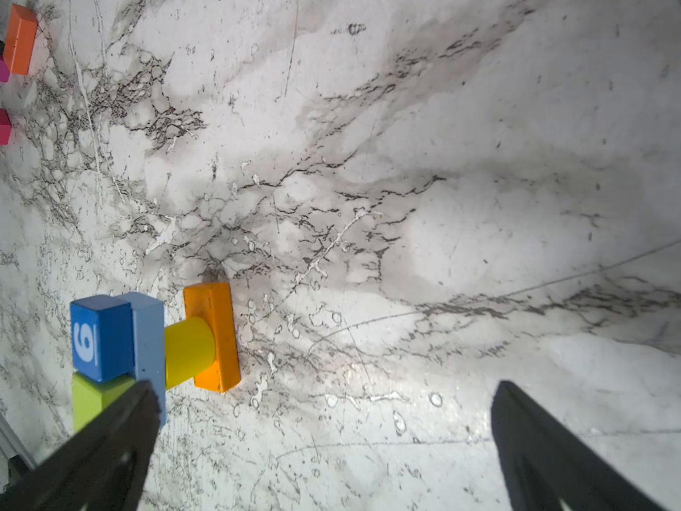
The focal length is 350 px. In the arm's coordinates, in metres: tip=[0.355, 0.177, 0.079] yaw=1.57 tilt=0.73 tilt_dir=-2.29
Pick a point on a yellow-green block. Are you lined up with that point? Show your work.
Yellow-green block: pixel (94, 396)
Spot straight below the gripper: (409, 327)
Error right in the picture ≈ -0.118 m
Error up in the picture ≈ -0.029 m
Picture right, in the arm's axes = (cos(yaw), sin(yaw)) = (cos(1.57), sin(1.57)) = (0.001, 1.000)
Picture up, in the arm's axes = (-sin(yaw), cos(yaw)) = (-1.000, 0.001)
Move = error right × picture right + error up × picture up = -0.118 × (0.001, 1.000) + (-0.029) × (-1.000, 0.001) = (0.029, -0.118) m
Goal = tip + move = (0.355, 0.177) + (0.029, -0.118) = (0.384, 0.059) m
Length of the move = √(0.029² + (-0.118)²) = 0.122 m
Lined up (within 0.02 m)? 0.122 ≥ 0.02, so no
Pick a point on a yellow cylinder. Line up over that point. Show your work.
Yellow cylinder: pixel (191, 347)
Spot straight below the gripper: (409, 327)
Error right in the picture ≈ -0.113 m
Error up in the picture ≈ -0.022 m
Picture right, in the arm's axes = (cos(yaw), sin(yaw)) = (cos(1.57), sin(1.57)) = (0.001, 1.000)
Picture up, in the arm's axes = (-sin(yaw), cos(yaw)) = (-1.000, 0.001)
Move = error right × picture right + error up × picture up = -0.113 × (0.001, 1.000) + (-0.022) × (-1.000, 0.001) = (0.022, -0.113) m
Goal = tip + move = (0.355, 0.177) + (0.022, -0.113) = (0.377, 0.064) m
Length of the move = √(0.022² + (-0.113)²) = 0.115 m
Lined up already (within 0.02 m)? 0.115 ≥ 0.02, so no
